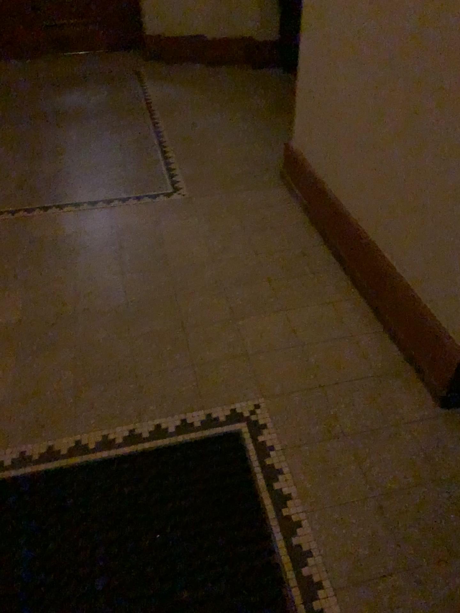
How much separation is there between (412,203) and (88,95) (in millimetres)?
3217

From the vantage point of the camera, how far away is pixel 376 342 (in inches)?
73.5

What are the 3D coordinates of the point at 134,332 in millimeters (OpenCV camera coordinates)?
(-359, 124, 1929)

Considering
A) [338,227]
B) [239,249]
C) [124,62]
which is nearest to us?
[338,227]

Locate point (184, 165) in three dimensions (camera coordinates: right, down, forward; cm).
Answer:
(-27, -80, 304)

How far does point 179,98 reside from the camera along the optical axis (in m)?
3.97

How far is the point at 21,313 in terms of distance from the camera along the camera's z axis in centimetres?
202

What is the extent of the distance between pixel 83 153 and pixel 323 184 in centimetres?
164

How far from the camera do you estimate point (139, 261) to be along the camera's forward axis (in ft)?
7.52

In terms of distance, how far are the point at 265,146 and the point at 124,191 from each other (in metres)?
1.01

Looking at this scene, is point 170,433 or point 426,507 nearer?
point 426,507

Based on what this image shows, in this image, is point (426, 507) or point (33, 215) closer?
point (426, 507)

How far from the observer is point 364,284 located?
2.02 m

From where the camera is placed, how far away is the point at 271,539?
132 centimetres

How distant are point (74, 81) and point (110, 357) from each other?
3.34 m

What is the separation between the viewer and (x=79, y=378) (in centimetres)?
175

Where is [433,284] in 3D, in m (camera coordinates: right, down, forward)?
(0.64, -0.05, 1.58)

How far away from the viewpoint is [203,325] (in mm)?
1958

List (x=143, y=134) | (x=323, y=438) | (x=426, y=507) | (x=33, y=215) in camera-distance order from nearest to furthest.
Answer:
(x=426, y=507), (x=323, y=438), (x=33, y=215), (x=143, y=134)

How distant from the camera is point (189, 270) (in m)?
2.23

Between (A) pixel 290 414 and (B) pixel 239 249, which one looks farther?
(B) pixel 239 249

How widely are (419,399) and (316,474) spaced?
45cm

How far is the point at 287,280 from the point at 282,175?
0.93 metres
